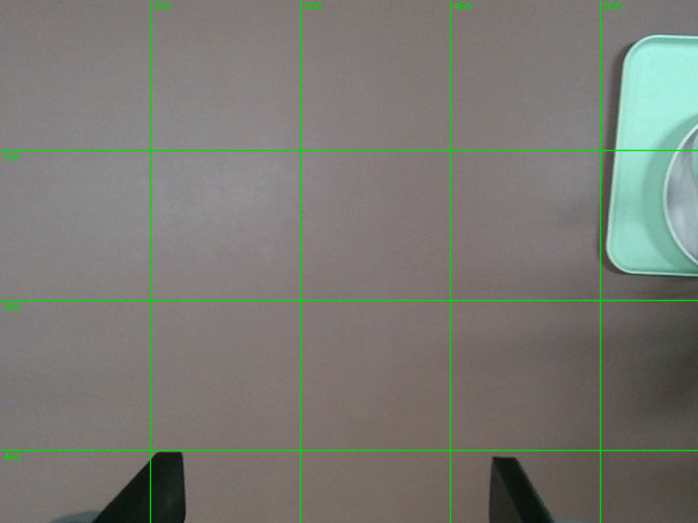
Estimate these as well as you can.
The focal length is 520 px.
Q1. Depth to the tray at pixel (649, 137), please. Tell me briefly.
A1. The estimated depth of the tray at pixel (649, 137) from the camera is 59.0 centimeters.

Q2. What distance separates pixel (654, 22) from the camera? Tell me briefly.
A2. In this image, the depth of pixel (654, 22) is roughly 58.4 centimeters.

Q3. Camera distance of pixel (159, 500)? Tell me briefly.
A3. The estimated depth of pixel (159, 500) from the camera is 13.2 centimeters.

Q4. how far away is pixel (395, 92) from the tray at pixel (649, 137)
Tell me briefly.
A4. The segment joining the tray at pixel (649, 137) and pixel (395, 92) has a length of 29.7 centimeters.

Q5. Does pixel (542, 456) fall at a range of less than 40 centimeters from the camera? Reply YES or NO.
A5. NO.

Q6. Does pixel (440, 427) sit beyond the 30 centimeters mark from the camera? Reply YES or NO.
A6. YES.

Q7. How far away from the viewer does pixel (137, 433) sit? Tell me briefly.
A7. The depth of pixel (137, 433) is 64.9 centimeters.

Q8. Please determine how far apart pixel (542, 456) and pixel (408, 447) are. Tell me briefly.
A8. The distance of pixel (542, 456) from pixel (408, 447) is about 16.7 centimeters.

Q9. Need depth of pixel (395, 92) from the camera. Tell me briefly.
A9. Pixel (395, 92) is at a depth of 60.5 centimeters.

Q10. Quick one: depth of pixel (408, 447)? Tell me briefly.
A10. Measured from the camera, pixel (408, 447) is 62.9 centimeters away.

